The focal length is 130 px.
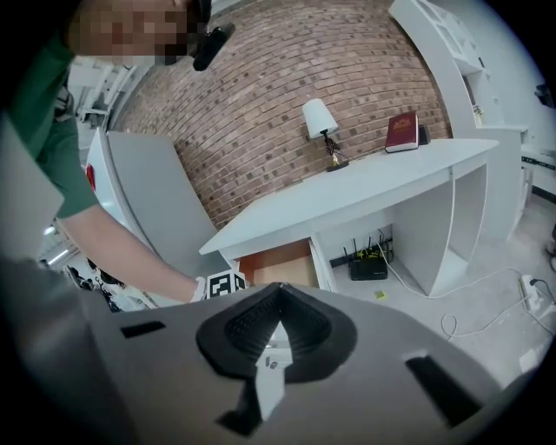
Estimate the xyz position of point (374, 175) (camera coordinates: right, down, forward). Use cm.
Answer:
(27.8, -12.6, 32.3)

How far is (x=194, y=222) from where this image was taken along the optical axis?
786 mm

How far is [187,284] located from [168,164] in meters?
0.861

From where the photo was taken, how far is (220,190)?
923 millimetres

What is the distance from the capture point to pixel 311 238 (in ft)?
1.243

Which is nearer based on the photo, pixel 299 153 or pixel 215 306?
pixel 215 306

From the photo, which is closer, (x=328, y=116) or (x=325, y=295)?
(x=325, y=295)

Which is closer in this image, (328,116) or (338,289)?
(328,116)

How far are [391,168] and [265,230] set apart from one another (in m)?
0.414

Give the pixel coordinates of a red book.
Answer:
(400,131)

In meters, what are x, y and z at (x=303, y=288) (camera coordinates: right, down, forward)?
(0.019, 0.056, 0.095)

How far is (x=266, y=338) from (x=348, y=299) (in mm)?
71

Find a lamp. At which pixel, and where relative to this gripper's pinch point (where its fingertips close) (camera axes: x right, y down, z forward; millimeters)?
[319,117], offset (199, -541, 423)

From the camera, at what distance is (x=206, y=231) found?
2.841 feet

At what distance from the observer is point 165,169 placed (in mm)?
655

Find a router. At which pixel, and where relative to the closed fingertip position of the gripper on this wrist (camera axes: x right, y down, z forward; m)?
(368,261), offset (0.660, 0.261, 0.720)

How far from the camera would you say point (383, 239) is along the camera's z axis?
2.675 ft

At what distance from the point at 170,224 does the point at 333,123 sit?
1007mm

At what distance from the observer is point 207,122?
2.404 ft

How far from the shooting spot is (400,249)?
0.696m
